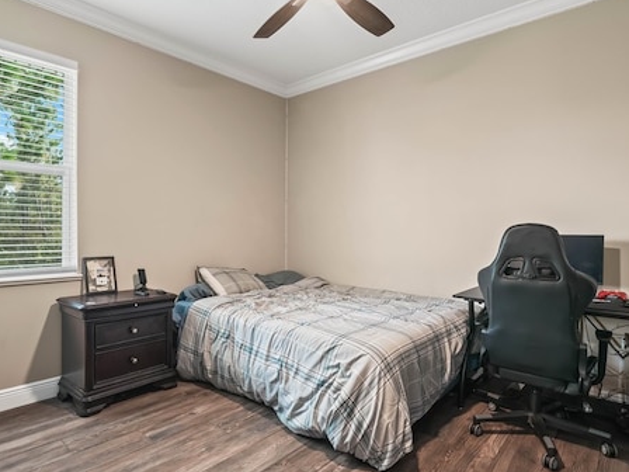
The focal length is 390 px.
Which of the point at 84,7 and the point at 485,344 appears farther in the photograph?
the point at 84,7

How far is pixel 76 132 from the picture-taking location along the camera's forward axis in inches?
109

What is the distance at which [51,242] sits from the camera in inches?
106

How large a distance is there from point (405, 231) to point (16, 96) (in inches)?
126

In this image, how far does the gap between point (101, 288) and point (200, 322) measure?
79 cm

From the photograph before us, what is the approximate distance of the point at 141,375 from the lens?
2689 millimetres

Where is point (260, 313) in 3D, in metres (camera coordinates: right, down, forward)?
(-0.39, 0.54, 2.73)

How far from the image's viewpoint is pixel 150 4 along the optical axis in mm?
2773

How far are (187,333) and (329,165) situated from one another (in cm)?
225

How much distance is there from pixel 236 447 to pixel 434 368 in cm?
122

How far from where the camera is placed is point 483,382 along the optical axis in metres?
3.08

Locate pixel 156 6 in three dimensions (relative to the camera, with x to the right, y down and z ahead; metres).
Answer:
(-1.18, -1.70, 2.79)

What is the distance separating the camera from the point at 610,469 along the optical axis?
2060mm

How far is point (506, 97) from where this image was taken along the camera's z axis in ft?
10.3

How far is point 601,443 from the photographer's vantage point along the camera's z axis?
2270 mm

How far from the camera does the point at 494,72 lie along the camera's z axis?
10.4 feet

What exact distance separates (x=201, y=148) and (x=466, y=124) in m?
2.35

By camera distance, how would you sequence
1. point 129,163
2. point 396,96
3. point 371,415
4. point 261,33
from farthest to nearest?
point 396,96, point 129,163, point 261,33, point 371,415

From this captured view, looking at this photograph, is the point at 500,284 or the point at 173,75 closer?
the point at 500,284

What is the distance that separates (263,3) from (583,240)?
2723 millimetres

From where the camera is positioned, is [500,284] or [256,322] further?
[256,322]

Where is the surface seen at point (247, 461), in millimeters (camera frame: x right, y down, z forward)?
(-350, 1151, 2014)

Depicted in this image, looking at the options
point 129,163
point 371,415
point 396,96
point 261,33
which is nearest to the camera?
point 371,415
